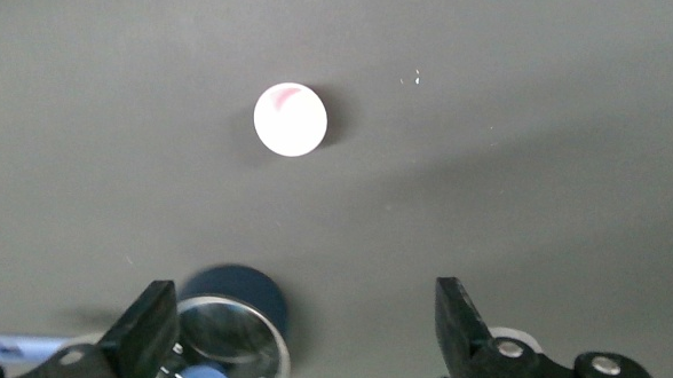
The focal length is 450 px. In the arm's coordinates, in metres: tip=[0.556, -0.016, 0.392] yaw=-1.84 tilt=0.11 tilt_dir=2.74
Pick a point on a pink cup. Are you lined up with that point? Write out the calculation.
Pink cup: pixel (290, 118)
Going straight down, the gripper lands at: (332, 126)
Error right in the picture: about -0.044 m
Error up in the picture: about 0.021 m
Picture right, in the arm's axes = (cos(yaw), sin(yaw)) = (cos(-1.84), sin(-1.84)) = (-0.266, -0.964)
Picture up, in the arm's axes = (-sin(yaw), cos(yaw)) = (0.964, -0.266)
Move = error right * picture right + error up * picture up = -0.044 * (-0.266, -0.964) + 0.021 * (0.964, -0.266) = (0.032, 0.037) m
Goal = tip + move = (0.556, -0.016) + (0.032, 0.037) = (0.588, 0.021) m
Length of the move = sqrt(0.032^2 + 0.037^2) = 0.049 m
Lined up (within 0.02 m)? 0.049 >= 0.02, so no
